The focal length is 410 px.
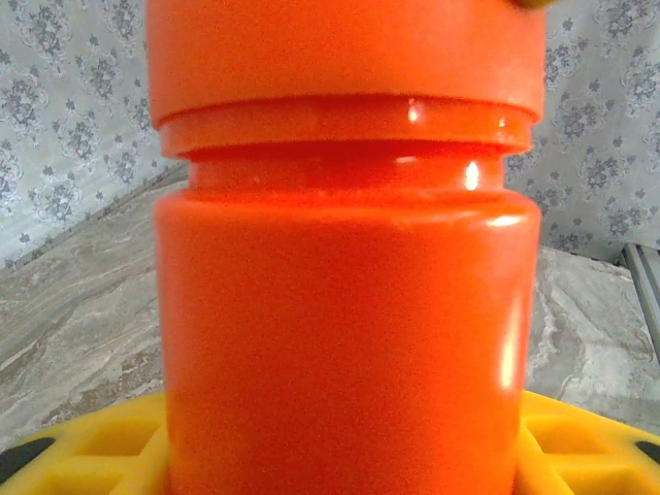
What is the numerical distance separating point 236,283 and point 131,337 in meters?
0.416

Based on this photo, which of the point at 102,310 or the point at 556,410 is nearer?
the point at 556,410

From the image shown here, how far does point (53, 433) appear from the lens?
0.207 feet

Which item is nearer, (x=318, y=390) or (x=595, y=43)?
(x=318, y=390)

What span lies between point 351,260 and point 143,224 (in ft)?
1.901

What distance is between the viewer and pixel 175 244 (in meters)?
0.050

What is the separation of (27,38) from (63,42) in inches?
1.63

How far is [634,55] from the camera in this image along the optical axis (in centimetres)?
49.4

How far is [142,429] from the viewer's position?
0.225 feet

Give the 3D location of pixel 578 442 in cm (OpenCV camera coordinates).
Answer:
(4.0, 3.2, 6.6)

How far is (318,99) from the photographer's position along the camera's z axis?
43 mm

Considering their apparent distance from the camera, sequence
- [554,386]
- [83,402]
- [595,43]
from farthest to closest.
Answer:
1. [595,43]
2. [554,386]
3. [83,402]

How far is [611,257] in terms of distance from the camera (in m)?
0.637

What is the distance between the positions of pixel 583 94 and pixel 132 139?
0.645 m

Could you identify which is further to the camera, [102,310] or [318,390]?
[102,310]

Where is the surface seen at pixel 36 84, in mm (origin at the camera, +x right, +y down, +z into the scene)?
(-341, -188, 458)

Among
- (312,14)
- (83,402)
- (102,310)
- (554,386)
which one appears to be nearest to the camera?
(312,14)

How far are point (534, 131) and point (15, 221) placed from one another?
689mm

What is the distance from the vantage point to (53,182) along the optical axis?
50.6 centimetres

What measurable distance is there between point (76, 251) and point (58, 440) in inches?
20.59

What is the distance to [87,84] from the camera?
0.515 metres

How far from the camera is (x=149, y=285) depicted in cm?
46.5

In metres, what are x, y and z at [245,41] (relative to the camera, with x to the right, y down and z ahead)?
(-0.009, -0.022, 0.042)
